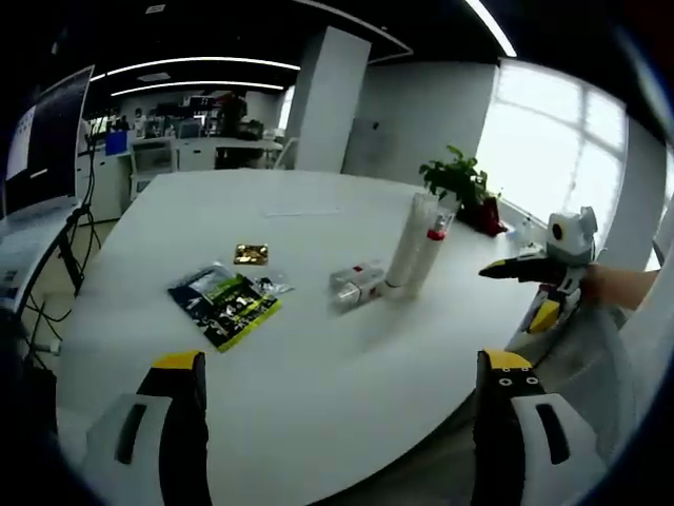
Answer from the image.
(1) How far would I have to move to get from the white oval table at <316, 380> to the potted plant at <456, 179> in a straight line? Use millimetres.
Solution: 1030
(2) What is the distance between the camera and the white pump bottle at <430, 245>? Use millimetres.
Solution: 347
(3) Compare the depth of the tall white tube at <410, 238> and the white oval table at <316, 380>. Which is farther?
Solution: tall white tube
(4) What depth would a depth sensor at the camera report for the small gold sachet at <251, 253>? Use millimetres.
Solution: 409
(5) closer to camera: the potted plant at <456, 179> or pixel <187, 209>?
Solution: pixel <187, 209>
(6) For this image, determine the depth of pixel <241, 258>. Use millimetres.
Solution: 388
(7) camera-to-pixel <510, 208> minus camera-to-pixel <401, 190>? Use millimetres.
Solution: 518
